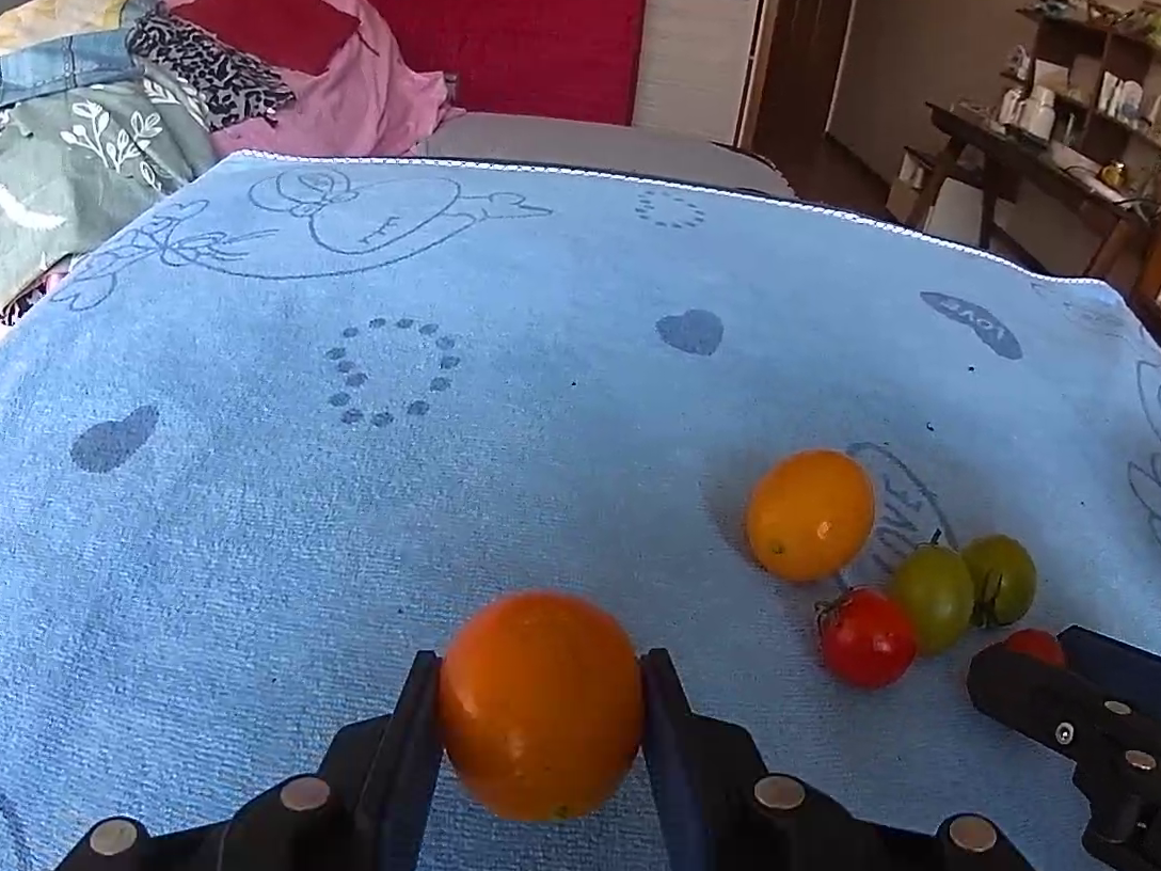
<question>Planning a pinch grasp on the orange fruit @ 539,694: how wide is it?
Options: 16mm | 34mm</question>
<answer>34mm</answer>
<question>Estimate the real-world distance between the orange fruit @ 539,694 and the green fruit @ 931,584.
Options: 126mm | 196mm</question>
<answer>126mm</answer>
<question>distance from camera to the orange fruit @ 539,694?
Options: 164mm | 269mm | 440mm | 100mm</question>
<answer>100mm</answer>
